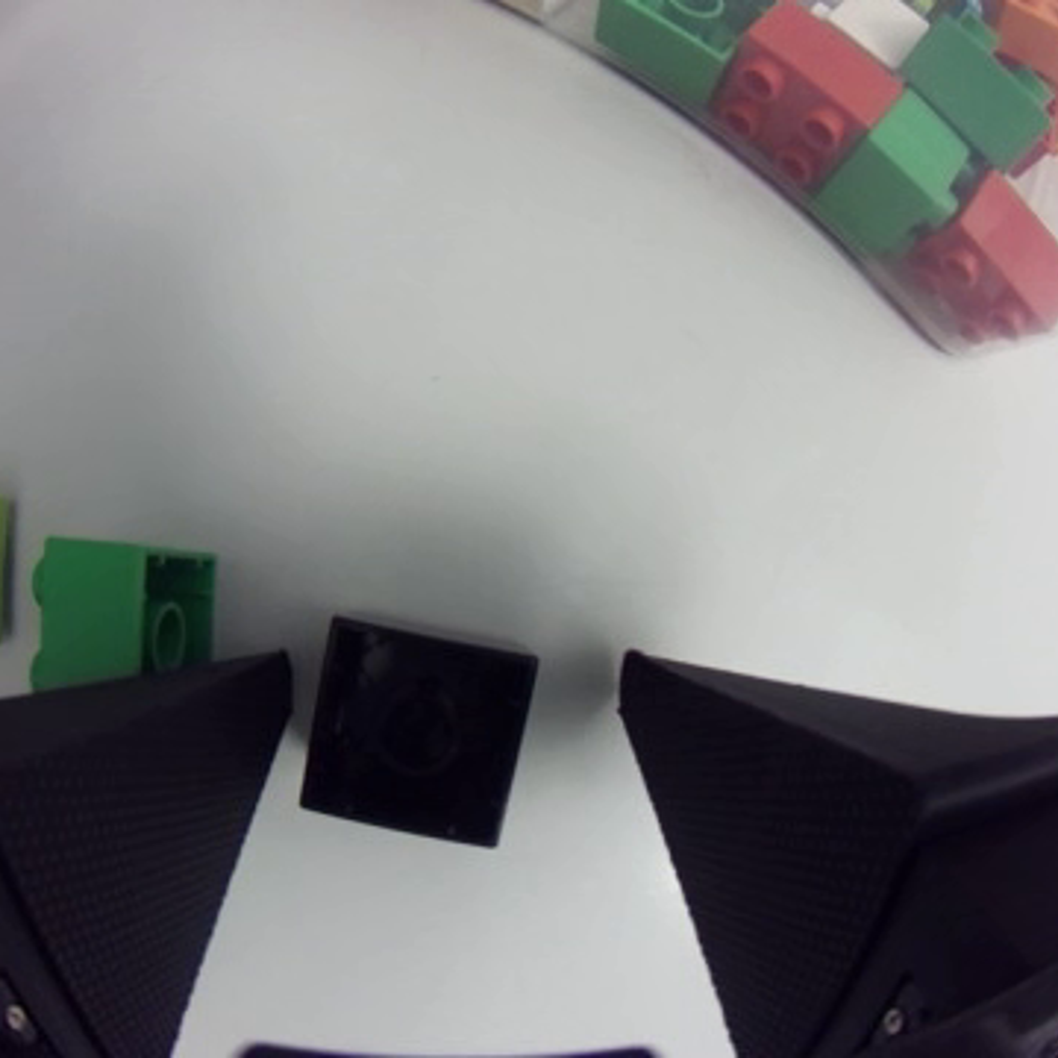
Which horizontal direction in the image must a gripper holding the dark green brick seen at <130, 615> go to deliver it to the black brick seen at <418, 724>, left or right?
right

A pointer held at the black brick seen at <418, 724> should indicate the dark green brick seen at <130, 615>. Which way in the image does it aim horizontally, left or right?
left

